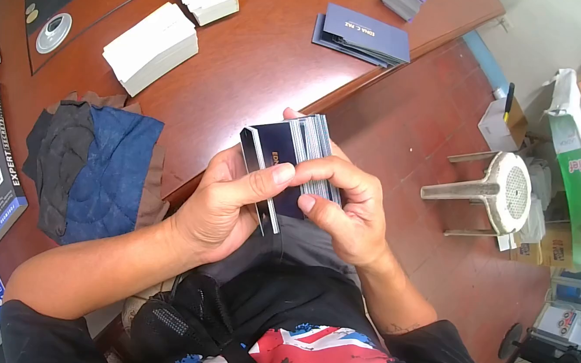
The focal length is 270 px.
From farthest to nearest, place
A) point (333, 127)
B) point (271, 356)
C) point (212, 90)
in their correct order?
1. point (333, 127)
2. point (212, 90)
3. point (271, 356)

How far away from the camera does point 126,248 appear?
0.195 meters

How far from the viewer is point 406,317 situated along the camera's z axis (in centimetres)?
29.4

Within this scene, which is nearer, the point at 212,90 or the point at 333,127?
the point at 212,90

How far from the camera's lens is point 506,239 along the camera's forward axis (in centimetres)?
123.3

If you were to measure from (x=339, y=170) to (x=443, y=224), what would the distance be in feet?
4.126

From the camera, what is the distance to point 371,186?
222 millimetres

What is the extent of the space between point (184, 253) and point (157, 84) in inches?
7.09

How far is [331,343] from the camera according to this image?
245 millimetres

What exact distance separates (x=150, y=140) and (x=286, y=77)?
0.160 metres

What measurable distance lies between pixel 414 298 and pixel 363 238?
6.34 inches

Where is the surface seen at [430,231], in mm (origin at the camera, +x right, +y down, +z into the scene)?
(699, 248, 1186)

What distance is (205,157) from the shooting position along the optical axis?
258 mm

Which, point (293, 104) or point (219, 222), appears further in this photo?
point (293, 104)

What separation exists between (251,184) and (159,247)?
10.0 cm

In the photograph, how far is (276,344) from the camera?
235 mm

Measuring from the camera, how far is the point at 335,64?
0.959ft

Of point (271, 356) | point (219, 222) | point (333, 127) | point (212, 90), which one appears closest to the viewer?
point (219, 222)

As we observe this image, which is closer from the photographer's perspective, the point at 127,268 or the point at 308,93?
the point at 127,268

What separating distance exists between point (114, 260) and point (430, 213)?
1324 millimetres

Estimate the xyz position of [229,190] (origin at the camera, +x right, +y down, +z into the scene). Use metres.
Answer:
(-0.044, 0.007, 0.190)

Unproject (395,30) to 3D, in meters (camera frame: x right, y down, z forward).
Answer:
(0.140, -0.198, 0.291)

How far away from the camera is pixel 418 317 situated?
0.977 feet
